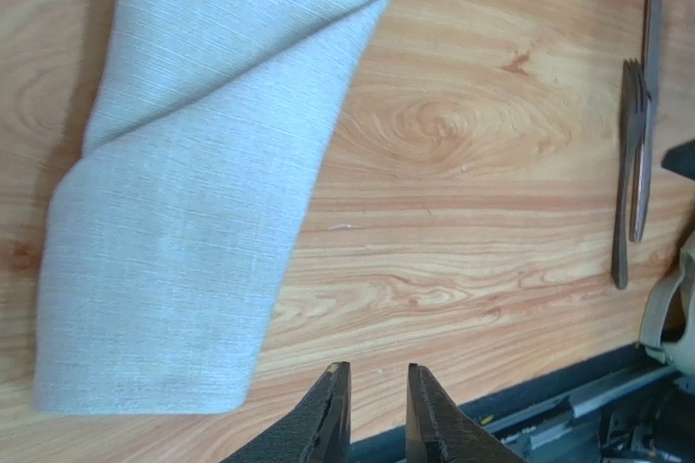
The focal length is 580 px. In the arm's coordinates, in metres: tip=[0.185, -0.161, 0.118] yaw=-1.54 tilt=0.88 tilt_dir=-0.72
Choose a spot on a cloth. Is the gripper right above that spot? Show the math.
Cloth: at (182, 197)
Spot straight below the gripper: (227, 301)
Offset right in the picture ≈ -0.014 m
Offset up in the picture ≈ 0.039 m
Picture right, in the arm's axes = (cos(yaw), sin(yaw)) = (cos(-1.54), sin(-1.54)) = (0.031, -1.000)
Picture up, in the arm's axes = (-sin(yaw), cos(yaw)) = (1.000, 0.031)
Move = offset right × picture right + offset up × picture up = -0.014 × (0.031, -1.000) + 0.039 × (1.000, 0.031) = (0.039, 0.015) m
Goal = tip + move = (0.185, -0.161) + (0.039, 0.015) = (0.224, -0.146) m
Length of the move = √(0.039² + 0.015²) = 0.042 m
Lined up (within 0.02 m)? 0.042 ≥ 0.02, so no
